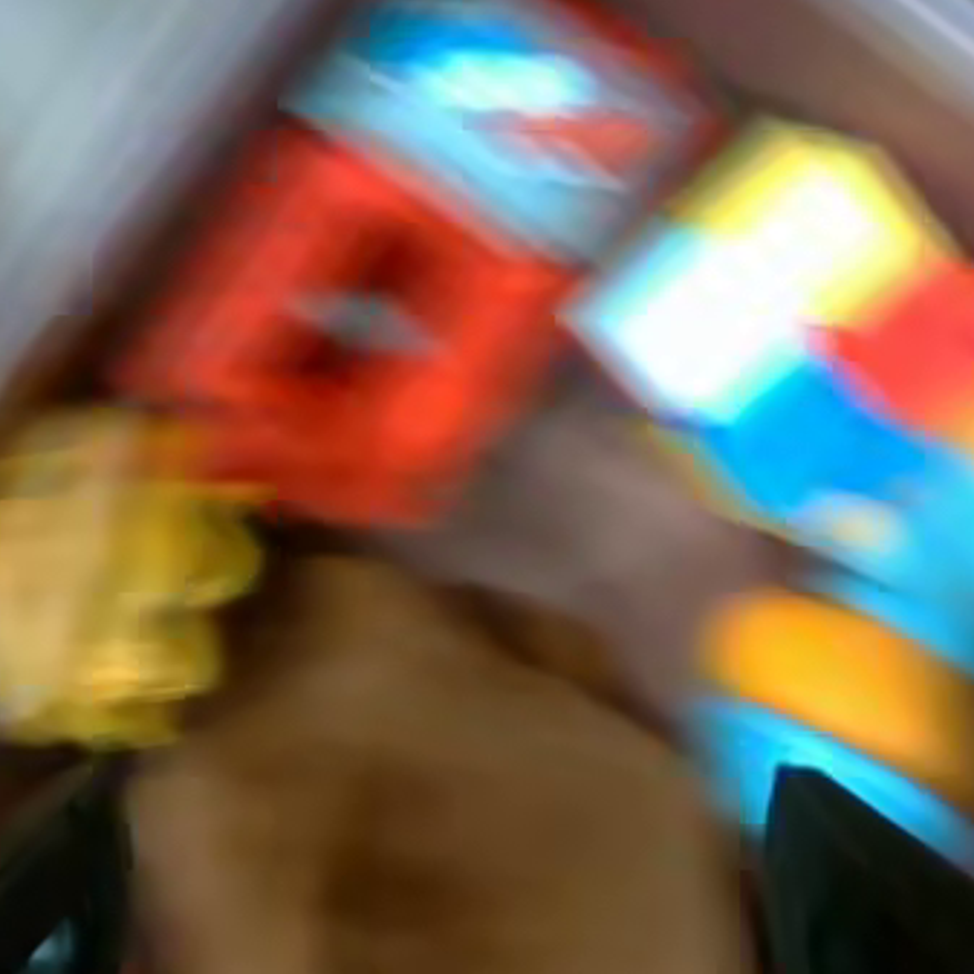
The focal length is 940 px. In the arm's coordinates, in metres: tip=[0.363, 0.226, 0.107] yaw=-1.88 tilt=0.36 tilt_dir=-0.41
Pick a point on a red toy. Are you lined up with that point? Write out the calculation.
Red toy: pixel (362, 322)
Going straight down, the gripper lands at: (436, 580)
Offset right in the picture ~ -0.013 m
Offset up in the picture ~ 0.053 m
Picture right, in the arm's axes = (cos(yaw), sin(yaw)) = (cos(-1.88), sin(-1.88)) = (-0.304, -0.953)
Picture up, in the arm's axes = (-sin(yaw), cos(yaw)) = (0.953, -0.304)
Move = offset right * picture right + offset up * picture up = -0.013 * (-0.304, -0.953) + 0.053 * (0.953, -0.304) = (0.054, -0.004) m
Target = tip + move = (0.363, 0.226) + (0.054, -0.004) = (0.417, 0.222) m
Distance to move = sqrt(0.054**2 + (-0.004)**2) = 0.054 m
Lined up (within 0.02 m)? 0.054 >= 0.02, so no
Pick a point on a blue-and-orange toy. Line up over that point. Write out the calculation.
Blue-and-orange toy: pixel (897, 625)
Going straight down, the gripper lands at: (436, 580)
Offset right in the picture ~ 0.082 m
Offset up in the picture ~ 0.001 m
Picture right, in the arm's axes = (cos(yaw), sin(yaw)) = (cos(-1.88), sin(-1.88)) = (-0.304, -0.953)
Picture up, in the arm's axes = (-sin(yaw), cos(yaw)) = (0.953, -0.304)
Move = offset right * picture right + offset up * picture up = 0.082 * (-0.304, -0.953) + 0.001 * (0.953, -0.304) = (-0.024, -0.078) m
Target = tip + move = (0.363, 0.226) + (-0.024, -0.078) = (0.339, 0.148) m
Distance to move = sqrt((-0.024)**2 + (-0.078)**2) = 0.082 m
Already lined up (within 0.02 m)? 0.082 >= 0.02, so no
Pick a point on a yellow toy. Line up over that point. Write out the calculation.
Yellow toy: pixel (88, 582)
Going straight down, the gripper lands at: (436, 580)
Offset right in the picture ~ -0.055 m
Offset up in the picture ~ 0.012 m
Picture right, in the arm's axes = (cos(yaw), sin(yaw)) = (cos(-1.88), sin(-1.88)) = (-0.304, -0.953)
Picture up, in the arm's axes = (-sin(yaw), cos(yaw)) = (0.953, -0.304)
Move = offset right * picture right + offset up * picture up = -0.055 * (-0.304, -0.953) + 0.012 * (0.953, -0.304) = (0.028, 0.049) m
Target = tip + move = (0.363, 0.226) + (0.028, 0.049) = (0.391, 0.275) m
Distance to move = sqrt(0.028**2 + 0.049**2) = 0.056 m
Already lined up (within 0.02 m)? 0.056 >= 0.02, so no
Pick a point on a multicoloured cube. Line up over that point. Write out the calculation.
Multicoloured cube: pixel (781, 264)
Going straight down, the gripper lands at: (436, 580)
Offset right in the picture ~ 0.056 m
Offset up in the picture ~ 0.063 m
Picture right, in the arm's axes = (cos(yaw), sin(yaw)) = (cos(-1.88), sin(-1.88)) = (-0.304, -0.953)
Picture up, in the arm's axes = (-sin(yaw), cos(yaw)) = (0.953, -0.304)
Move = offset right * picture right + offset up * picture up = 0.056 * (-0.304, -0.953) + 0.063 * (0.953, -0.304) = (0.043, -0.073) m
Target = tip + move = (0.363, 0.226) + (0.043, -0.073) = (0.406, 0.153) m
Distance to move = sqrt(0.043**2 + (-0.073)**2) = 0.085 m
Already lined up (within 0.02 m)? 0.085 >= 0.02, so no
